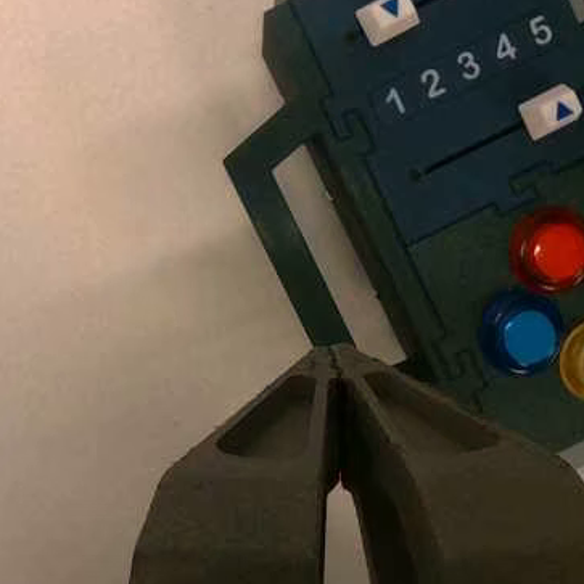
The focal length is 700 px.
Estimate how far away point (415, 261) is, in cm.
25.9
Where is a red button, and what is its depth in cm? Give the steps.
Location: (552, 248)
Opposite edges: (552, 208), (552, 290)
Apparent span = 290 - 208 = 82 px
Physical span ≈ 3.0 cm
Depth = focal length · physical span / apparent span = 700 · 3.0 / 82 = 25.6 cm
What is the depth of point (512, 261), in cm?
26.0
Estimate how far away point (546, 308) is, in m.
0.260
